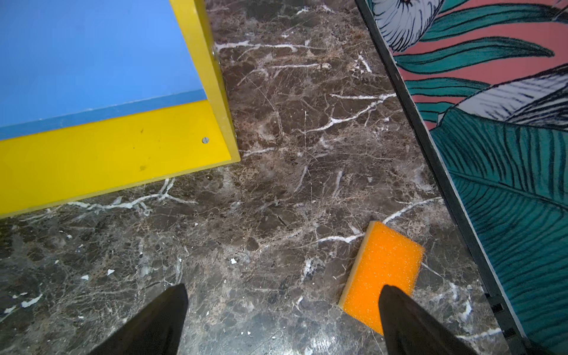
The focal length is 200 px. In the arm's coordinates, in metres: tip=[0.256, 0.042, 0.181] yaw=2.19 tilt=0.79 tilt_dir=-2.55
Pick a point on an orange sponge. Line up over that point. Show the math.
Orange sponge: at (384, 264)
Going straight down, the gripper lands at: (275, 269)
Error right in the picture ≈ 0.136 m
Error up in the picture ≈ 0.006 m
Picture right, in the arm's axes = (cos(yaw), sin(yaw)) = (cos(2.19), sin(2.19)) = (-0.580, 0.814)
Picture up, in the arm's axes = (-sin(yaw), cos(yaw)) = (-0.814, -0.580)
Move = error right × picture right + error up × picture up = 0.136 × (-0.580, 0.814) + 0.006 × (-0.814, -0.580) = (-0.084, 0.107) m
New position = tip + move = (0.256, 0.042) + (-0.084, 0.107) = (0.172, 0.149) m
Length of the move = √((-0.084)² + 0.107²) = 0.136 m
Lined up before the move (within 0.02 m)? 0.136 ≥ 0.02, so no
